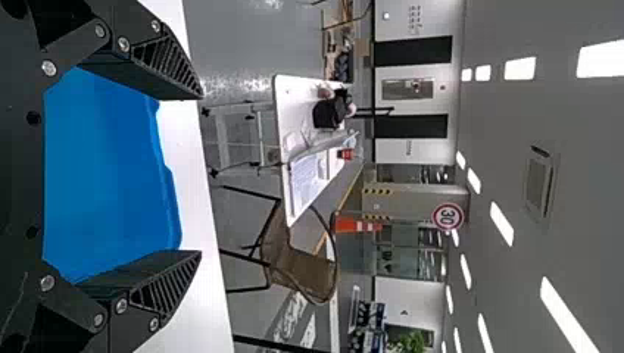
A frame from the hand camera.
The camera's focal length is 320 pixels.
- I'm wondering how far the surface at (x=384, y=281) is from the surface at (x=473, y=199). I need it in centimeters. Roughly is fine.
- 399 centimeters
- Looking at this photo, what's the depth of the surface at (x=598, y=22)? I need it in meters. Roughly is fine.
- 2.82 meters
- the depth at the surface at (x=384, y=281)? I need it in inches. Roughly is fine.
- 385 inches
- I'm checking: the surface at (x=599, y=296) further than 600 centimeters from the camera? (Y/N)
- N
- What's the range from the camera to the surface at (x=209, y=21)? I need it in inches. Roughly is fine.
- 78 inches
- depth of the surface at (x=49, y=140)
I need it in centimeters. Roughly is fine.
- 35 centimeters
